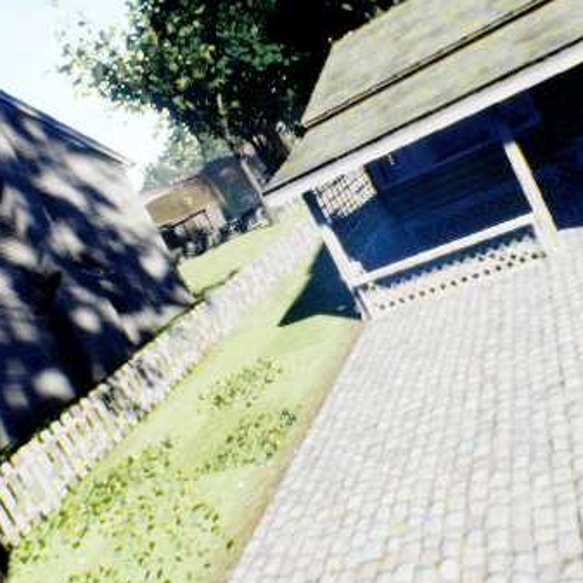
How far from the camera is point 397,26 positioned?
52.2 ft

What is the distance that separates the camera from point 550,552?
4859mm

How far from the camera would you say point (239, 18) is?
3392cm

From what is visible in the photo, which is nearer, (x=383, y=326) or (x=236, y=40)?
(x=383, y=326)

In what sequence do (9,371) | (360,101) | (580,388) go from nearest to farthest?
1. (580,388)
2. (360,101)
3. (9,371)

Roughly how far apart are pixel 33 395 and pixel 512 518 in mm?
16518

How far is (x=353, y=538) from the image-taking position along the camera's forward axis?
20.3ft

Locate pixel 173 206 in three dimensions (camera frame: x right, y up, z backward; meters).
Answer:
(-14.61, 10.81, -67.85)

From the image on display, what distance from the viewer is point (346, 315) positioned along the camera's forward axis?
13.1 metres

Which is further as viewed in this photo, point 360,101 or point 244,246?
point 244,246

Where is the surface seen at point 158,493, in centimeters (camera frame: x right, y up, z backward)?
(-213, -315, -938)

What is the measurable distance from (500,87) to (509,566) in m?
7.02

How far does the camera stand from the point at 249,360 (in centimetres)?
1354

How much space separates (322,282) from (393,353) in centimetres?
743

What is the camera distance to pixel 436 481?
20.8ft

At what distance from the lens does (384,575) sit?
5.55 meters

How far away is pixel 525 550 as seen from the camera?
5001 millimetres

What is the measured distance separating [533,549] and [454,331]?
4813 mm

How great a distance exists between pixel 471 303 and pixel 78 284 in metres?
14.8

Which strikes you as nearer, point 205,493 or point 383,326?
point 205,493

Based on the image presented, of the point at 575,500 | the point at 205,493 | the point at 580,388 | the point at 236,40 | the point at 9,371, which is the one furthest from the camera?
the point at 236,40

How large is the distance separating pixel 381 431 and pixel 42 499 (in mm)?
6842

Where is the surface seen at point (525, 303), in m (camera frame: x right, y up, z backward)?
(3.81, -0.15, -9.12)
